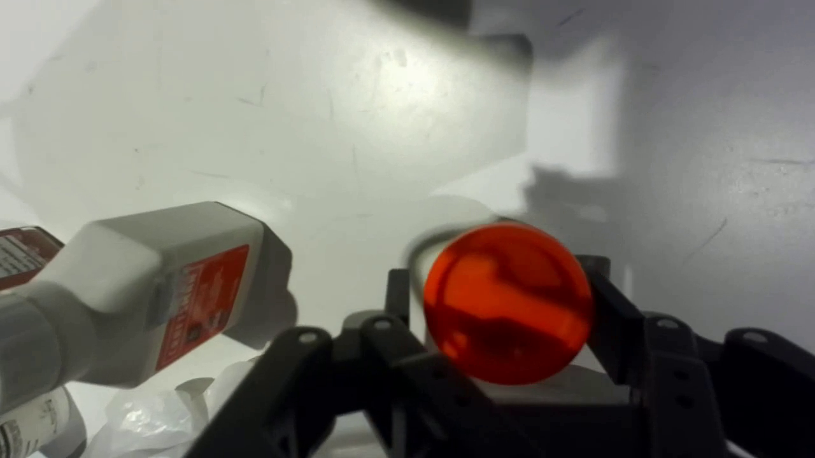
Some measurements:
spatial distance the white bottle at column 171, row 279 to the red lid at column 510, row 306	11.3 centimeters
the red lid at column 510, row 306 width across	5.1 centimeters
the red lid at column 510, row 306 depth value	14.4 centimeters
